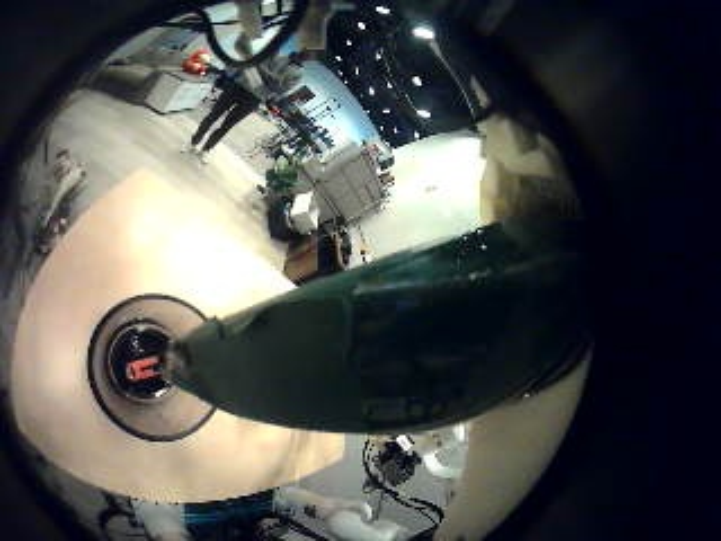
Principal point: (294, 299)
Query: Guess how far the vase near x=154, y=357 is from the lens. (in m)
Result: 0.20 meters
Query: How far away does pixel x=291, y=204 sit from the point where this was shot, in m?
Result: 1.90 meters
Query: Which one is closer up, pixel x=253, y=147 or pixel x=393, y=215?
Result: pixel x=393, y=215
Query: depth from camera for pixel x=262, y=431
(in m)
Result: 0.39 meters
